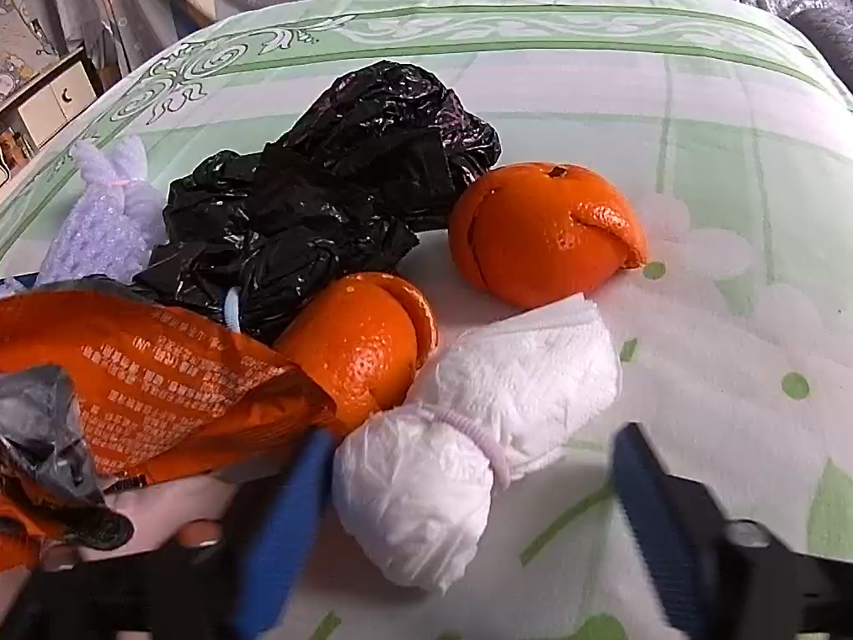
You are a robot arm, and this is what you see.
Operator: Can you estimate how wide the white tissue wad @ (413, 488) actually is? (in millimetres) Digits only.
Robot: 34
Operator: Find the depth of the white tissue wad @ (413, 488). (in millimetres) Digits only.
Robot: 97
